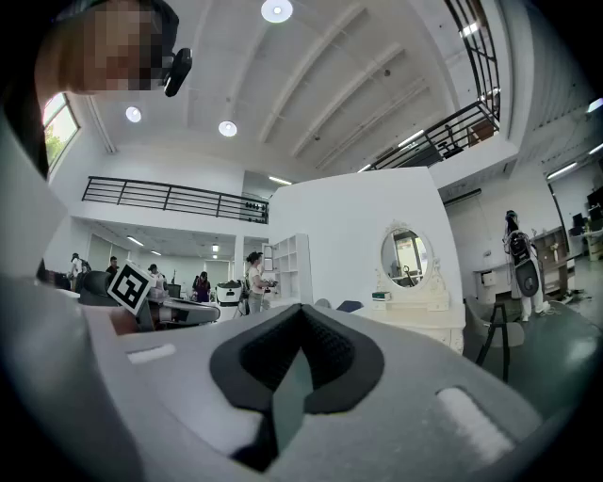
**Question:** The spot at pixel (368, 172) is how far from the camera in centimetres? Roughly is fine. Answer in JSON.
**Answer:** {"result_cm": 154}

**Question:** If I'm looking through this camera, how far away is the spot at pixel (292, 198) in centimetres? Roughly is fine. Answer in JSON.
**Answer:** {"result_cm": 312}

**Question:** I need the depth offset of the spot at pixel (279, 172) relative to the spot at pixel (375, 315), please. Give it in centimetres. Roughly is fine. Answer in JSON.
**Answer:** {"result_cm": 390}

